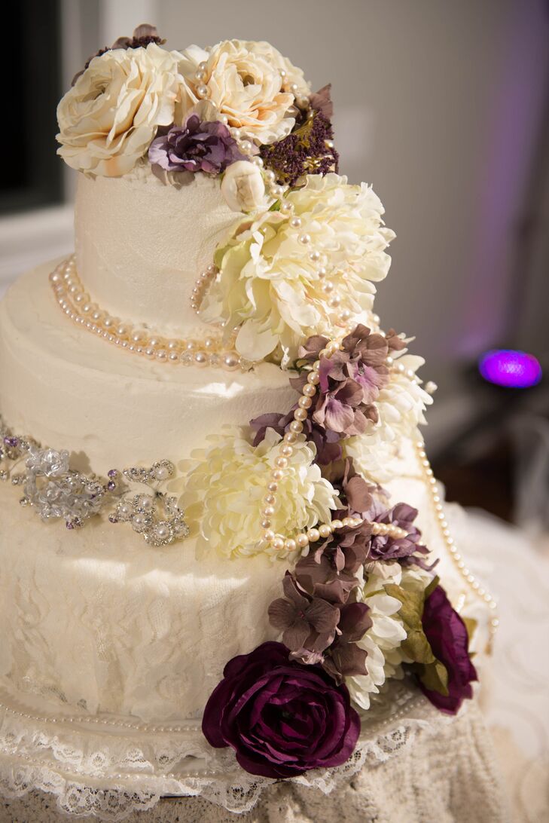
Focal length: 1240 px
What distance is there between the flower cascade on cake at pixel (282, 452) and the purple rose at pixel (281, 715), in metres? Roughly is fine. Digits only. 0.18
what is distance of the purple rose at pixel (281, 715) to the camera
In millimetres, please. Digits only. 840
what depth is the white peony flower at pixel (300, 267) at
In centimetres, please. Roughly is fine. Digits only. 82
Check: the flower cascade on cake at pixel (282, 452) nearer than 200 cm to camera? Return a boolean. true
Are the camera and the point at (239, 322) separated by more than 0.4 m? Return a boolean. true
